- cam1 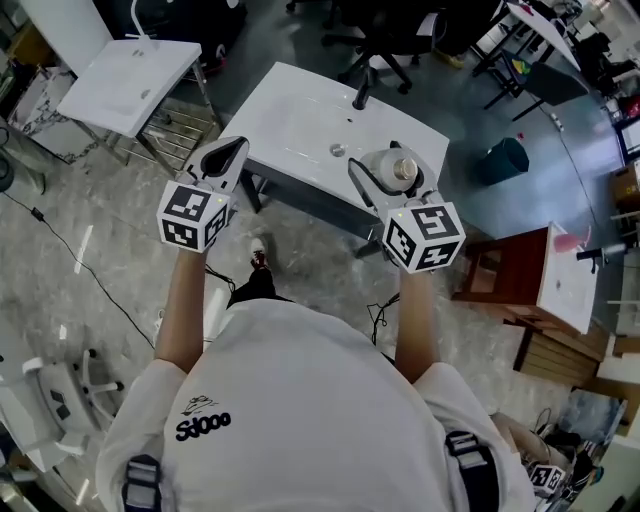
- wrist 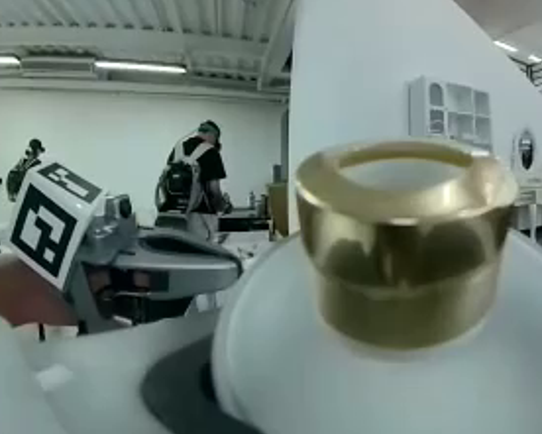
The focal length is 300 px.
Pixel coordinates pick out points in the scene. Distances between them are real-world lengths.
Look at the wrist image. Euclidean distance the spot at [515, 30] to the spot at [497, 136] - 397 centimeters
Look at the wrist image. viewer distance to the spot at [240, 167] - 448 centimeters
